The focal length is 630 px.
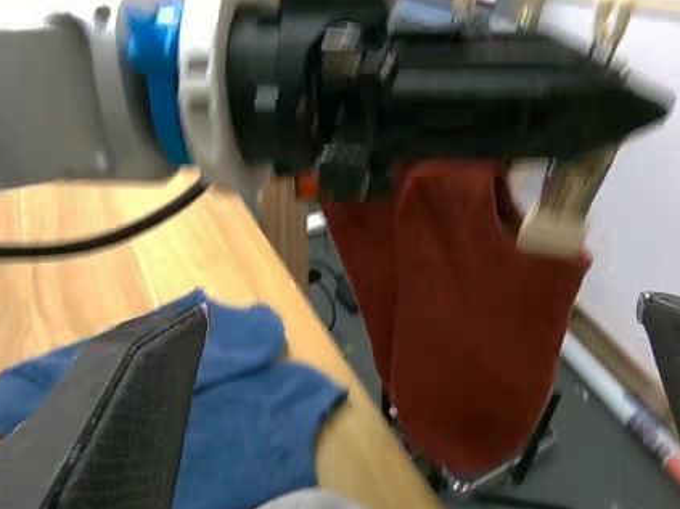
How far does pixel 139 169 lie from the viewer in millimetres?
196

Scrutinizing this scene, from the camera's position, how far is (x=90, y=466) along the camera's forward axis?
0.066 m

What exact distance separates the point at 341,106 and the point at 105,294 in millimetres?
369

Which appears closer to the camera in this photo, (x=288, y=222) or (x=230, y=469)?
(x=230, y=469)

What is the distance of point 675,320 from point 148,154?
153 mm

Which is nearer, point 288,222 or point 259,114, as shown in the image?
point 259,114

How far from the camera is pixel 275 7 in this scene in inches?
6.81

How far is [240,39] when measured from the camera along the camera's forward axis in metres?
0.167

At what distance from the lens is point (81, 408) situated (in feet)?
0.230

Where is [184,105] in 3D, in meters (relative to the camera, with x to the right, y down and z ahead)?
(-0.041, -0.040, 0.169)

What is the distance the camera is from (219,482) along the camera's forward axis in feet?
1.123

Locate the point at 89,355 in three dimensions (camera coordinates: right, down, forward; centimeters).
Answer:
(-3.1, 1.3, 8.0)

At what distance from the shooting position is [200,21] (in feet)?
0.532

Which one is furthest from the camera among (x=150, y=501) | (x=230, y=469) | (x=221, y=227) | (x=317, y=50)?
(x=221, y=227)

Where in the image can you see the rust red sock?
(462,310)

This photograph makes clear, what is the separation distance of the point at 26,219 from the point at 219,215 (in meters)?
0.171

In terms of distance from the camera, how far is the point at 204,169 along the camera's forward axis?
18.0cm

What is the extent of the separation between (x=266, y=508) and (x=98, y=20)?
252mm
